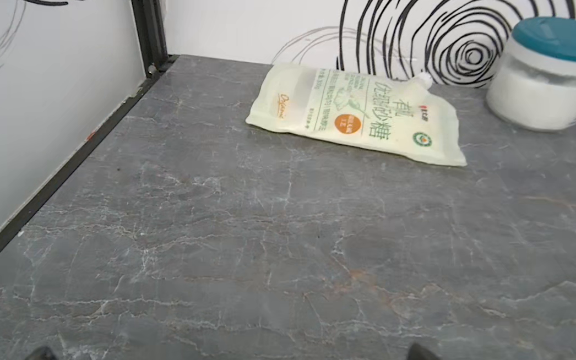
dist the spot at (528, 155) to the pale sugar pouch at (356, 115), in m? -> The pale sugar pouch at (356, 115) lies at a distance from the spot at (528, 155) of about 0.159 m.
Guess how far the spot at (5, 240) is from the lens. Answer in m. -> Measured from the camera, the spot at (5, 240) is 0.272 m away.
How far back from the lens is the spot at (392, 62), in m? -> The picture puts the spot at (392, 62) at a depth of 0.514 m.
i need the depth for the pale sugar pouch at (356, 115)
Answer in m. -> The pale sugar pouch at (356, 115) is at a depth of 0.390 m.
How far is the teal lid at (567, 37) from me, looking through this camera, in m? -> The range from the camera to the teal lid at (567, 37) is 0.373 m.
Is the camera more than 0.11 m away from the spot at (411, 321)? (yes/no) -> Yes
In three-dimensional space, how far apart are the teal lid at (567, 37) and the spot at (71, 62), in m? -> The 3D distance between the teal lid at (567, 37) and the spot at (71, 62) comes to 0.500 m.
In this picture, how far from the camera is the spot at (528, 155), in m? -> The distance between the lens and the spot at (528, 155) is 0.383 m.
